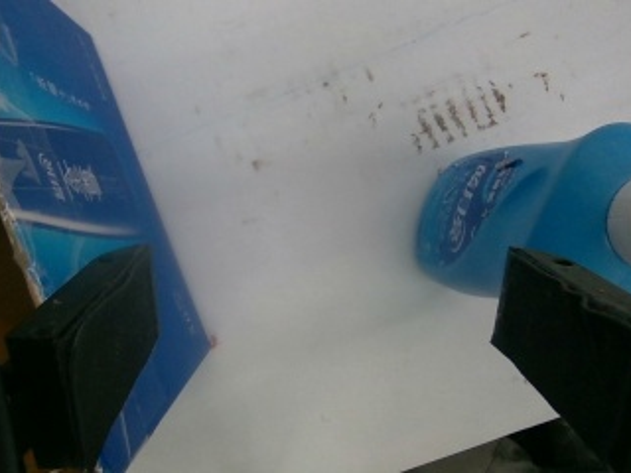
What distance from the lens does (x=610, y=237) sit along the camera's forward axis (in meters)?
0.145

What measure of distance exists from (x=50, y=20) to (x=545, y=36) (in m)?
0.326

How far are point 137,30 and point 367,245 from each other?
0.229 metres

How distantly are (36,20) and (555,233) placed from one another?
268 mm

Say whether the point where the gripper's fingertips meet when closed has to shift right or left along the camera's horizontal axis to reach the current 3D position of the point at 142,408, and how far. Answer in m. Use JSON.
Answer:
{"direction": "left", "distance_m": 0.080}

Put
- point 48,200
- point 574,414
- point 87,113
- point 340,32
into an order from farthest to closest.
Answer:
point 340,32
point 87,113
point 48,200
point 574,414

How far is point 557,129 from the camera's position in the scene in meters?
0.320

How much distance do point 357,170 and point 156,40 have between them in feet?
0.569

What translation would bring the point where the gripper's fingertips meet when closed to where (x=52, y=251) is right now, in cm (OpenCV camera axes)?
(-10.3, -0.2, 4.5)

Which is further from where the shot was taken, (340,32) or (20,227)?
(340,32)

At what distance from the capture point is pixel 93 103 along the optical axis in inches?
10.01

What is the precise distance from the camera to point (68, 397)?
0.064 meters

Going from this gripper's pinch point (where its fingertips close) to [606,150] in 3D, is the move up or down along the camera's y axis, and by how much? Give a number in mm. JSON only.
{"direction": "up", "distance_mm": 38}

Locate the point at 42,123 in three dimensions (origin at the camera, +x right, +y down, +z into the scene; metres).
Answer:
(-0.124, -0.051, 0.184)

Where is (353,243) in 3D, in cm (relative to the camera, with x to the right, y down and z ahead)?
(2.7, 0.5, 31.8)

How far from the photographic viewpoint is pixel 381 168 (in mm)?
315

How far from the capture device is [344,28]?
1.009 feet

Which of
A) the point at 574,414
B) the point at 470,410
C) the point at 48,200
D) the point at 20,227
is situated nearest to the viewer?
the point at 574,414

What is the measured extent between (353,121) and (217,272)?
14.9 centimetres

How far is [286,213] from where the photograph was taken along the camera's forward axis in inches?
12.35

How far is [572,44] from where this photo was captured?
0.317m

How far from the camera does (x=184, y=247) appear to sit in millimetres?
310

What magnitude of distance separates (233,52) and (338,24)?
0.077 metres

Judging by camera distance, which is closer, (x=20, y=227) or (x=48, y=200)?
(x=20, y=227)

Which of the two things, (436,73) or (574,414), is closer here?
(574,414)

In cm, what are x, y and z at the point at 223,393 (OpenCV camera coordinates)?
(-7.0, 11.9, 32.0)

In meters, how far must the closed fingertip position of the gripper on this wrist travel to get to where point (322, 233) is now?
0.202
